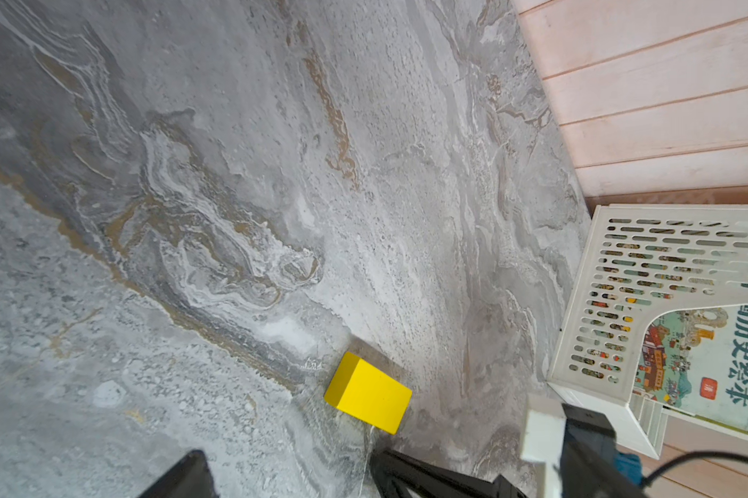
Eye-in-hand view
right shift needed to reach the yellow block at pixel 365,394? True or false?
false
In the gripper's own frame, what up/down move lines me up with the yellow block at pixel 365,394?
down 83 mm
